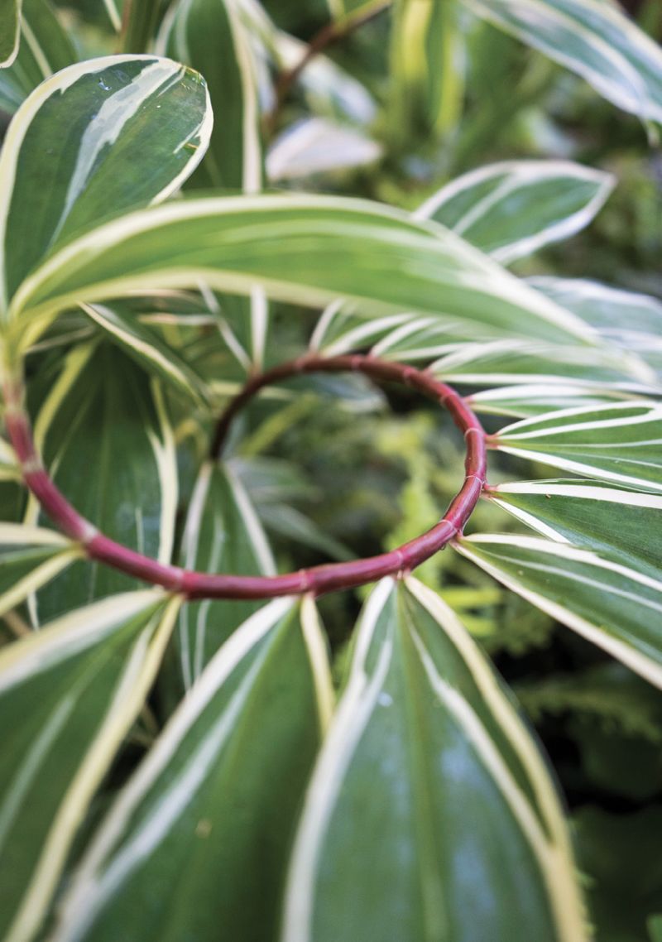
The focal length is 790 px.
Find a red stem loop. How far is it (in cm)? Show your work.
Location: (288, 580)
Edges: (55, 520), (484, 471)
Size in pixels = sqrt((484 - 55)^2 + (520 - 471)^2) = 432 px
Physical size: about 13.7 cm
Depth = focal length * physical size / size in pixels = 790 * 13.7 / 432 = 25.1 cm
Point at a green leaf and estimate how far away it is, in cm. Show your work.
Location: (295, 261)
Edges: (51, 257), (587, 333)
Size in pixels = sqrt((587 - 51)^2 + (333 - 257)^2) = 541 px
Physical size: about 13.8 cm
Depth = focal length * physical size / size in pixels = 790 * 13.8 / 541 = 20.2 cm
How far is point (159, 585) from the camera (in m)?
0.244
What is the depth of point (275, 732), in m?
0.228
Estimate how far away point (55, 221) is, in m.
0.255
